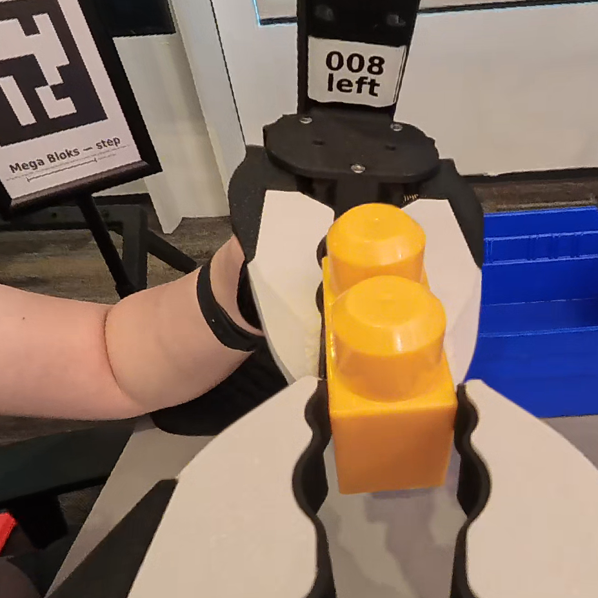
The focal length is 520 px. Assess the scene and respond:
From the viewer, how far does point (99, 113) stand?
3.078 feet

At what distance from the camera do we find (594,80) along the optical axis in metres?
2.557

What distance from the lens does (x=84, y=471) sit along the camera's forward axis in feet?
2.013

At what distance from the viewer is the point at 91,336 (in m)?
0.474

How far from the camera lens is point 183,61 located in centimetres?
269.4

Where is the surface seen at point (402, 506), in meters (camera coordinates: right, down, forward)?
(0.080, 0.158, 0.364)

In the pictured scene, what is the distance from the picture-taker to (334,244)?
0.144 meters

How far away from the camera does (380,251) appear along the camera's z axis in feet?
0.450

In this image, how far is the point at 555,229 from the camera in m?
0.528

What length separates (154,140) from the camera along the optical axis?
2.854 metres
